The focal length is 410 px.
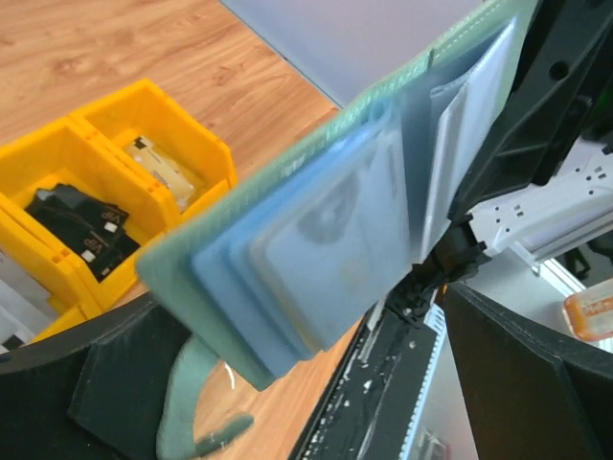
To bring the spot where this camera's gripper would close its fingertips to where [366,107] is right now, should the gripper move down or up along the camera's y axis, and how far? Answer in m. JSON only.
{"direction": "up", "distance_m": 0.052}

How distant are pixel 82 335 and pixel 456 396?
0.64 metres

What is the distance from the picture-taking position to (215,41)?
2.496ft

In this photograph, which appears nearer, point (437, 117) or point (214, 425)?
point (437, 117)

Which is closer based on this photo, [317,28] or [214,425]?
[214,425]

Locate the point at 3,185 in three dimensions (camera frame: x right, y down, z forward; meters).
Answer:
(-0.314, -0.046, 0.439)

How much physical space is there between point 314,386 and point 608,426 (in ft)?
1.62

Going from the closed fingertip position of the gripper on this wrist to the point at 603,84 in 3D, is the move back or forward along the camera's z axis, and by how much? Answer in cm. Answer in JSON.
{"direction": "forward", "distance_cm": 5.1}

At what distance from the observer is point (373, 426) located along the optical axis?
1.740 feet

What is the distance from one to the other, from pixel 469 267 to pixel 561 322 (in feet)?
1.36

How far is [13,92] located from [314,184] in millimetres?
592

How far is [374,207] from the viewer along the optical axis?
12.8 cm

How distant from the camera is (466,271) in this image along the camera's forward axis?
0.60 meters

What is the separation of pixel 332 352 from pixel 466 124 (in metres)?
0.47

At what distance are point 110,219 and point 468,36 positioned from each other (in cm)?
46.2

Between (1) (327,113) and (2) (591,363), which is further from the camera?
(1) (327,113)

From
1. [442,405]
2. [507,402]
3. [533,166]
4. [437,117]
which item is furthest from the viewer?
[442,405]

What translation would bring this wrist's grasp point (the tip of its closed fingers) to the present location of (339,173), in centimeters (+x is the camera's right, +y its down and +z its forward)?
(0.3, -3.4, -4.3)

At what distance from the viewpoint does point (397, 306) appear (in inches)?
25.54

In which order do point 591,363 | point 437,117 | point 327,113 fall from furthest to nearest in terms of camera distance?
point 327,113 > point 437,117 > point 591,363

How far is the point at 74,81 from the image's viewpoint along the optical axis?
0.58 m

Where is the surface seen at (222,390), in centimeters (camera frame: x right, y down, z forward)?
(-9.5, 18.2, 47.1)

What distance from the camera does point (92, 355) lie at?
3.23 inches

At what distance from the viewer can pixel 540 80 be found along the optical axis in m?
0.18

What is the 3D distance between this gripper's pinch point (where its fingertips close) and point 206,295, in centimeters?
6.0

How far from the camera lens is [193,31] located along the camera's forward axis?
0.75m

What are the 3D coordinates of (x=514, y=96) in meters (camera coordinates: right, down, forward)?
(0.093, -0.060, 0.181)
